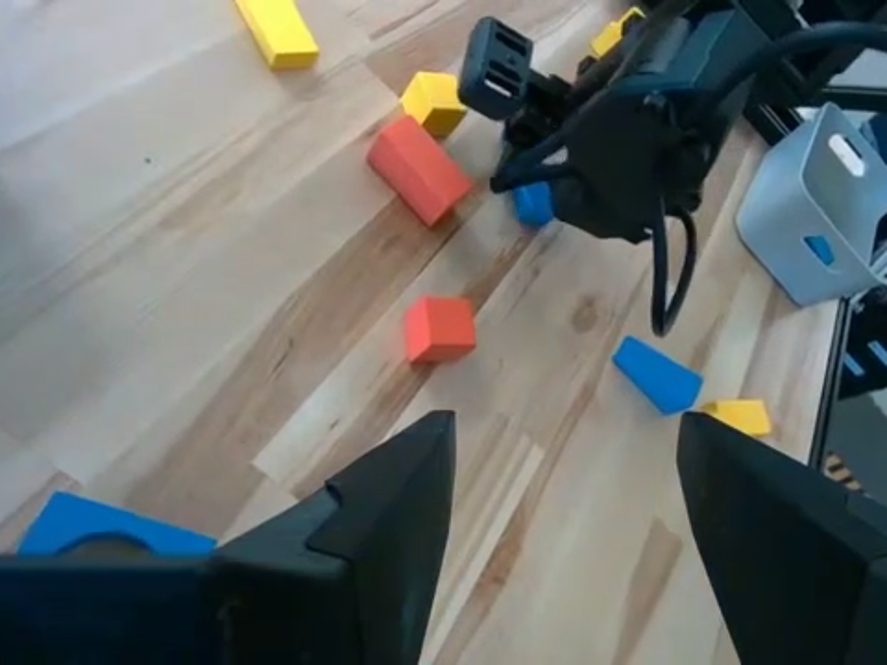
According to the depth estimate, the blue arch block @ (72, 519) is 8.7 inches from the camera.
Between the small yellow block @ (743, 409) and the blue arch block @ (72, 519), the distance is 17.1 inches.
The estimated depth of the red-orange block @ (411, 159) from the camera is 14.4 inches.
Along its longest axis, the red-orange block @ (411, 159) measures 2.4 inches.
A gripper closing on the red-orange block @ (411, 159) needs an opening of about 1.6 inches.
